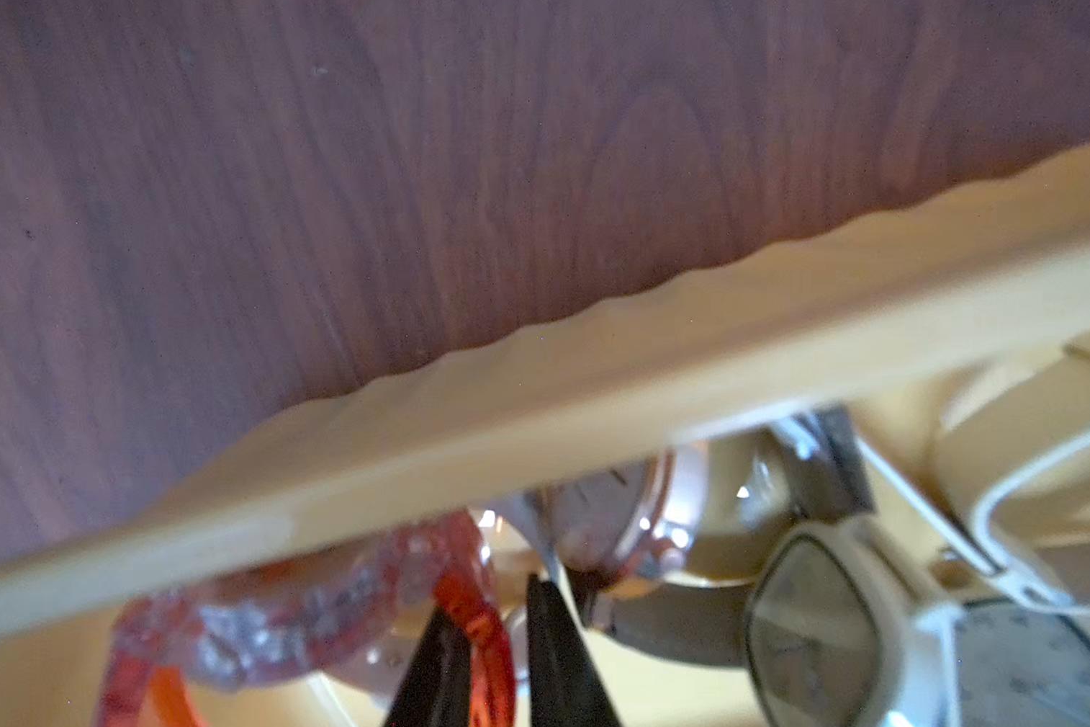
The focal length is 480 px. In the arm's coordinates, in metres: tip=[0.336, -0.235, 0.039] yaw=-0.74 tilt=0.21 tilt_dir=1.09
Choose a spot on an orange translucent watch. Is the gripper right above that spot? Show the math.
Orange translucent watch: at (479, 642)
Where the gripper would land: (506, 591)
Offset right in the image ≈ -0.004 m
Offset up in the image ≈ 0.002 m
Image right, in the arm's axes = (cos(yaw), sin(yaw)) = (cos(-0.74), sin(-0.74)) = (0.738, -0.674)
Image up, in the arm's axes = (-sin(yaw), cos(yaw)) = (0.674, 0.738)
Move = offset right × image right + offset up × image up = -0.004 × (0.738, -0.674) + 0.002 × (0.674, 0.738) = (-0.002, 0.004) m
New position = tip + move = (0.336, -0.235) + (-0.002, 0.004) = (0.334, -0.231) m
Distance to move = √((-0.002)² + 0.004²) = 0.004 m
Lined up (within 0.02 m)? 0.004 < 0.02, so yes
